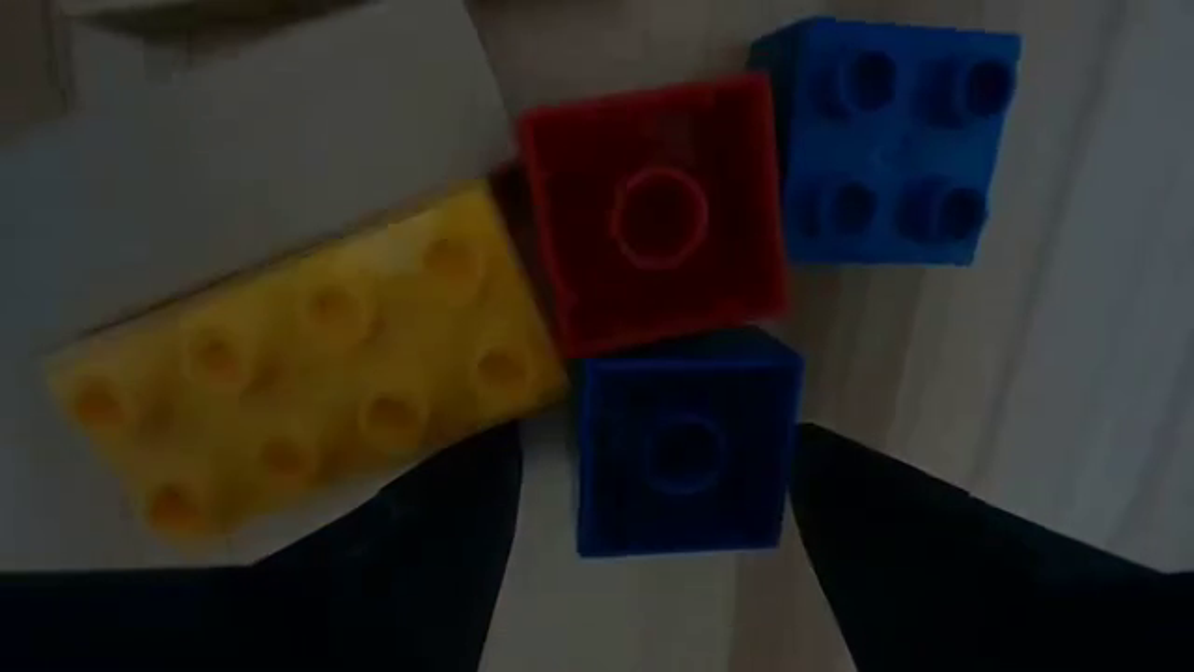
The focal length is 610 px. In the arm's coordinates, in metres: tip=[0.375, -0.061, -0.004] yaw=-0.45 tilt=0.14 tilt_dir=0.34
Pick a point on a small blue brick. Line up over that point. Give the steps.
Small blue brick: pixel (681, 448)
Where the gripper would land: (660, 442)
Error right in the image ~ 0.000 m
Error up in the image ~ 0.008 m
Image right, in the arm's axes = (cos(yaw), sin(yaw)) = (cos(-0.45), sin(-0.45)) = (0.900, -0.435)
Image up, in the arm's axes = (-sin(yaw), cos(yaw)) = (0.435, 0.900)
Move = error right * image right + error up * image up = 0.000 * (0.900, -0.435) + 0.008 * (0.435, 0.900) = (0.003, 0.007) m
Target = tip + move = (0.375, -0.061) + (0.003, 0.007) = (0.378, -0.054) m
Distance to move = sqrt(0.003**2 + 0.007**2) = 0.008 m
Lined up before moving (within 0.02 m)? 0.008 < 0.02, so yes
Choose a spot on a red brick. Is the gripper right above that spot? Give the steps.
Red brick: pixel (653, 208)
Where the gripper would land: (660, 442)
Error right in the image ~ -0.006 m
Error up in the image ~ 0.043 m
Image right, in the arm's axes = (cos(yaw), sin(yaw)) = (cos(-0.45), sin(-0.45)) = (0.900, -0.435)
Image up, in the arm's axes = (-sin(yaw), cos(yaw)) = (0.435, 0.900)
Move = error right * image right + error up * image up = -0.006 * (0.900, -0.435) + 0.043 * (0.435, 0.900) = (0.013, 0.041) m
Target = tip + move = (0.375, -0.061) + (0.013, 0.041) = (0.388, -0.020) m
Distance to move = sqrt(0.013**2 + 0.041**2) = 0.043 m
Lined up (within 0.02 m)? 0.043 >= 0.02, so no
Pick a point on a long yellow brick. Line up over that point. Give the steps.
Long yellow brick: pixel (308, 363)
Where the gripper would land: (660, 442)
Error right in the image ~ -0.052 m
Error up in the image ~ 0.022 m
Image right, in the arm's axes = (cos(yaw), sin(yaw)) = (cos(-0.45), sin(-0.45)) = (0.900, -0.435)
Image up, in the arm's axes = (-sin(yaw), cos(yaw)) = (0.435, 0.900)
Move = error right * image right + error up * image up = -0.052 * (0.900, -0.435) + 0.022 * (0.435, 0.900) = (-0.037, 0.042) m
Target = tip + move = (0.375, -0.061) + (-0.037, 0.042) = (0.338, -0.019) m
Distance to move = sqrt((-0.037)**2 + 0.042**2) = 0.056 m
Lined up before moving (within 0.02 m)? 0.056 >= 0.02, so no
